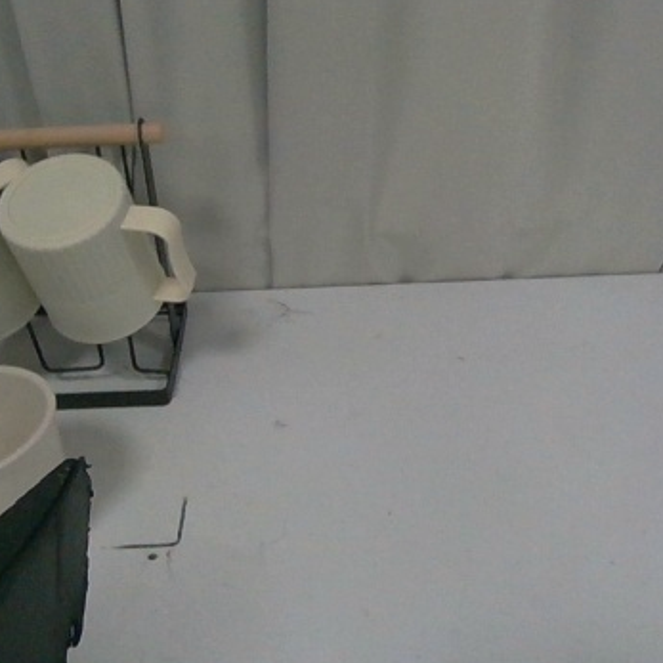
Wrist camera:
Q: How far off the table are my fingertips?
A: 26.3 cm
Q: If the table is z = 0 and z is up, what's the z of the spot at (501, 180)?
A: 10.2 cm
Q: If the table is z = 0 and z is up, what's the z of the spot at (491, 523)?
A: 0.0 cm
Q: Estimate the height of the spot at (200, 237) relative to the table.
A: 5.9 cm
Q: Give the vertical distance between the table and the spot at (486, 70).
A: 19.0 cm
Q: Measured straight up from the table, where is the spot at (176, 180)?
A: 11.3 cm
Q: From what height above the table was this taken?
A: 33.4 cm
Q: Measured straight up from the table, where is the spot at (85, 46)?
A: 21.8 cm
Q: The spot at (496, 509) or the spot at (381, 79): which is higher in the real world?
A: the spot at (381, 79)
